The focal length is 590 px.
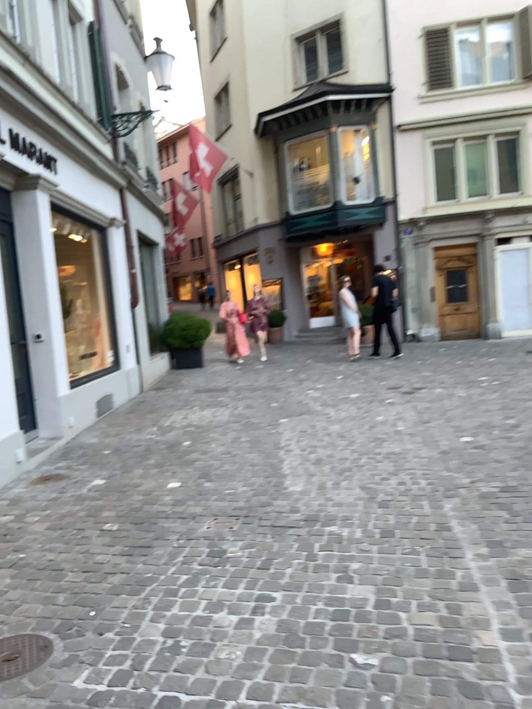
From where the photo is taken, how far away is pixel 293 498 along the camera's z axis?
386cm

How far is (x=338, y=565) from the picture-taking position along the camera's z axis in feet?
9.50

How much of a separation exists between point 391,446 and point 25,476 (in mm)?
2969

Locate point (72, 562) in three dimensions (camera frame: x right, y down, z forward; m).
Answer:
(-1.01, 1.13, 3.12)

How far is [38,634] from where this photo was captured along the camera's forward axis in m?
2.47

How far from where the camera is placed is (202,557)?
3.08 m

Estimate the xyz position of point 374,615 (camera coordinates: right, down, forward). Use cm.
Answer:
(45, 110, 244)

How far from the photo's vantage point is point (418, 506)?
358cm

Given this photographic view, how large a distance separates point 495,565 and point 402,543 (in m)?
0.48

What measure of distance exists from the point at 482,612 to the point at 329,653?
0.69 metres

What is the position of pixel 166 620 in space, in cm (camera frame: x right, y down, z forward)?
(-41, 115, 250)

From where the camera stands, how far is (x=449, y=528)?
324 centimetres

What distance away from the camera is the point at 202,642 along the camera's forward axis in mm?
2326

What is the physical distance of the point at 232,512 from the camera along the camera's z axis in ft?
12.1

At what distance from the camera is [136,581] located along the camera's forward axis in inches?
112
